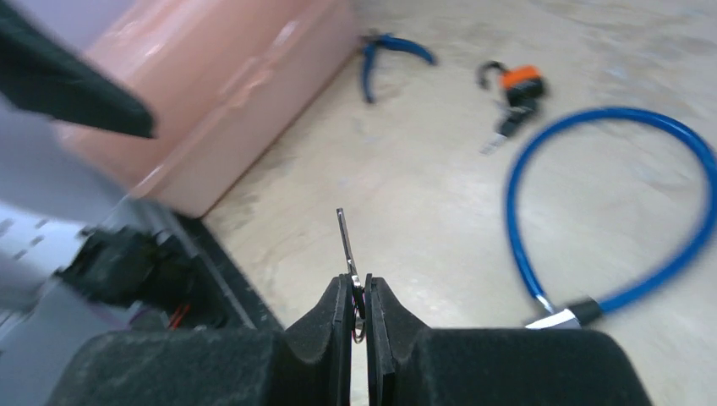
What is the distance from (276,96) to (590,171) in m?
0.414

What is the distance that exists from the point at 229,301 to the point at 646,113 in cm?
51.9

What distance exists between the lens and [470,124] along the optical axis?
451 mm

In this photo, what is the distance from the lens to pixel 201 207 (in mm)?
562

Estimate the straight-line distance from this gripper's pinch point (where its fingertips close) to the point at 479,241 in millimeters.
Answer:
262

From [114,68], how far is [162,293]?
28.1 cm

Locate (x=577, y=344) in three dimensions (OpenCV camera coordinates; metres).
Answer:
(0.020, 0.013, 0.033)

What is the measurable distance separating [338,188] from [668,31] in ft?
1.368

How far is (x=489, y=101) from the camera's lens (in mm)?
456

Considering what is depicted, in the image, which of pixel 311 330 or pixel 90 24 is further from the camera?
pixel 90 24

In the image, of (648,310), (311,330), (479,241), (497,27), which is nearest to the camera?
(311,330)

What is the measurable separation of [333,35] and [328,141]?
16.3cm

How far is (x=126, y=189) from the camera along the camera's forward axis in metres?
0.473

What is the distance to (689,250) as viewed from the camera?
0.293 m

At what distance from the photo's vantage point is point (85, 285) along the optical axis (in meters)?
0.388

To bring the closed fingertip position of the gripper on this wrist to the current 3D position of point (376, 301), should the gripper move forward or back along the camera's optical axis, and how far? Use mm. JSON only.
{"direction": "back", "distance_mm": 32}

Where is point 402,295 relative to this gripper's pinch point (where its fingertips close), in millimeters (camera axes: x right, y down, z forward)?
(42, 57, 240)

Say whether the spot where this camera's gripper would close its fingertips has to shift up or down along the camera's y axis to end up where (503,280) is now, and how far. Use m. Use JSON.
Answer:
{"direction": "down", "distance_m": 0.035}

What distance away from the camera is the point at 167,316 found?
0.498 m

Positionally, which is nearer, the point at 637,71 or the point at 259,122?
the point at 637,71

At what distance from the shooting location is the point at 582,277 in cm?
32.4

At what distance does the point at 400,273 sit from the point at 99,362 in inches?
14.85

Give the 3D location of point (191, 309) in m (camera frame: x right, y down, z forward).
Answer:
(-0.232, 0.137, 0.489)

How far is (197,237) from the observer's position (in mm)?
561

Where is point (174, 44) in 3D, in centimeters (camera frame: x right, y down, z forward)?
(-22.3, -19.1, 42.6)

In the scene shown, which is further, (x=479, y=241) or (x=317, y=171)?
(x=317, y=171)

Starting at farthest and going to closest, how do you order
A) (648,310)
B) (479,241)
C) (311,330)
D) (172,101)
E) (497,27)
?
1. (497,27)
2. (172,101)
3. (479,241)
4. (648,310)
5. (311,330)
